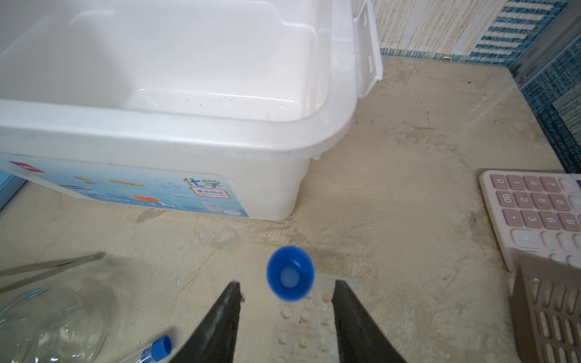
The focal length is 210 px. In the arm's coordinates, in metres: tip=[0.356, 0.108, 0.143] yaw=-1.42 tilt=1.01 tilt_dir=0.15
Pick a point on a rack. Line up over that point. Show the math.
Rack: at (302, 327)
Spot straight below the gripper: (286, 303)
Offset right in the image: about 0.014 m
Offset up in the image: about -0.018 m
Image right, in the arm's axes = (cos(yaw), sin(yaw)) = (cos(-1.42), sin(-1.42)) = (0.150, -0.989)
Image up, in the arm's axes = (-sin(yaw), cos(yaw)) = (0.989, 0.150)
Move = offset right * image right + offset up * image up = 0.014 * (0.150, -0.989) + (-0.018) * (0.989, 0.150) = (-0.016, -0.017) m
New position = tip + move = (0.356, 0.108) + (-0.016, -0.017) = (0.340, 0.091) m
Length of the move = sqrt((-0.016)^2 + (-0.017)^2) = 0.023 m
Lined up already (within 0.02 m)? 0.023 >= 0.02, so no
